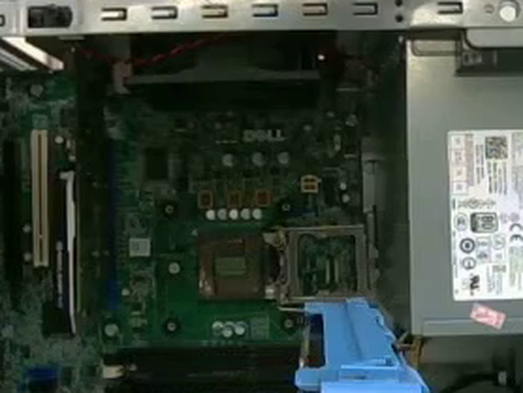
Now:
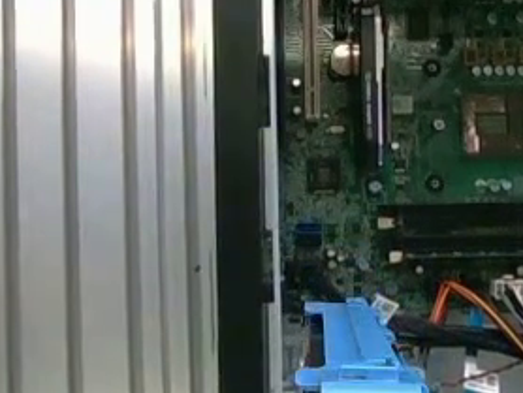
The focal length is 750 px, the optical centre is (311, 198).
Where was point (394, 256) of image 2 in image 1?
out of view
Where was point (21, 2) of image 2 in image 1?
out of view
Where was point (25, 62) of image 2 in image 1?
out of view
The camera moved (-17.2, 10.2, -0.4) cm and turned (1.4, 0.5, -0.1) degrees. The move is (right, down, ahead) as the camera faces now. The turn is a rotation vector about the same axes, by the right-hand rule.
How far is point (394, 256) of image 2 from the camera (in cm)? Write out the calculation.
In image 1: out of view, so can't triangulate
Depth ≈ 45.3 cm
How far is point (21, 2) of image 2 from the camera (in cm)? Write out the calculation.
In image 1: out of view, so can't triangulate
Depth ≈ 49.6 cm
